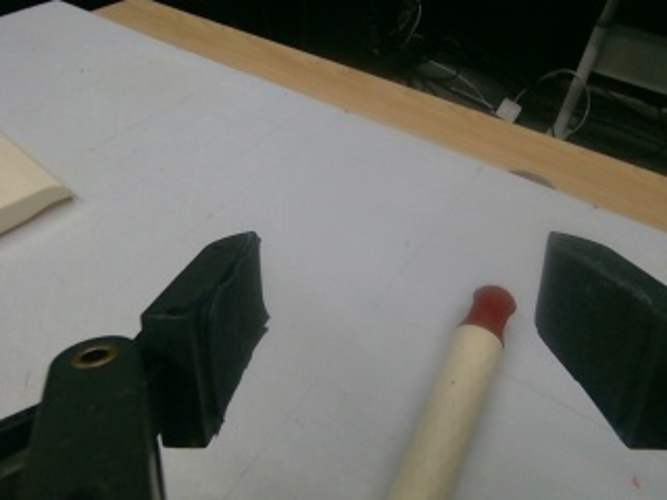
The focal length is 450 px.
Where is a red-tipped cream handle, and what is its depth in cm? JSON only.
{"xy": [436, 448], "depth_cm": 17.3}
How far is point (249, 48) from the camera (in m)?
0.478
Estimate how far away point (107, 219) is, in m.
0.274
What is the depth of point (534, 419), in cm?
20.1
